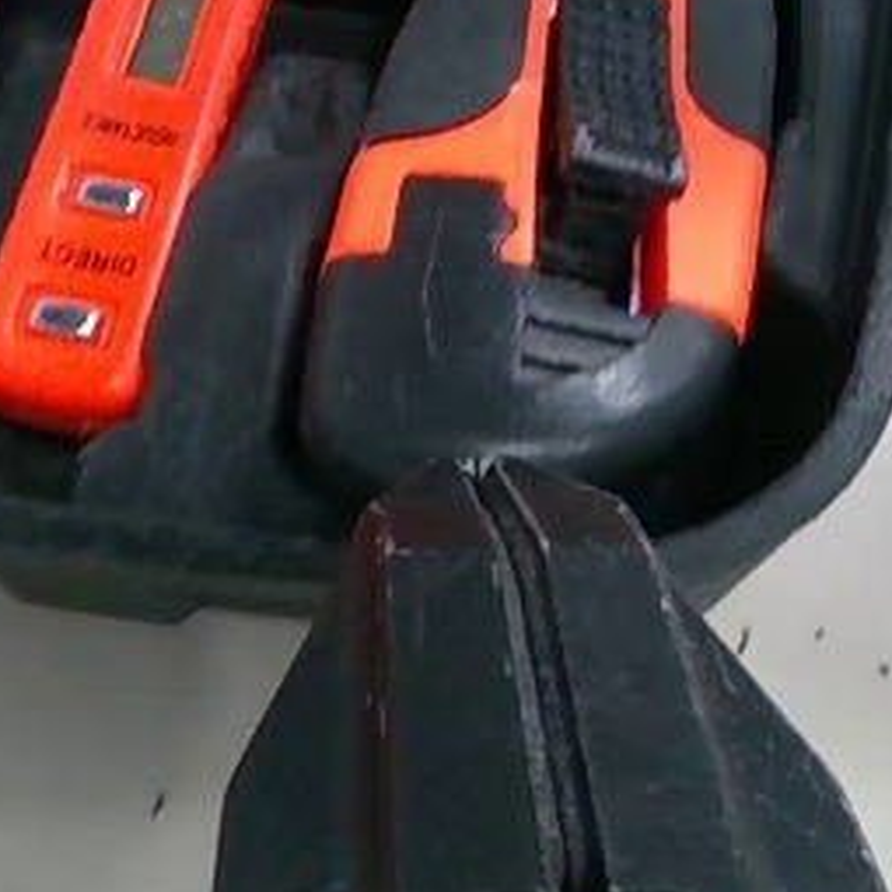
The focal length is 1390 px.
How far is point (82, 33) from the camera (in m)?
0.135
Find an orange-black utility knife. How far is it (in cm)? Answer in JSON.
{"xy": [718, 187], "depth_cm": 12.2}
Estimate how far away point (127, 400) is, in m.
0.118
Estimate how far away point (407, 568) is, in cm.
7.6
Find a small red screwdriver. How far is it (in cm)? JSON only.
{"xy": [138, 78], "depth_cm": 13.3}
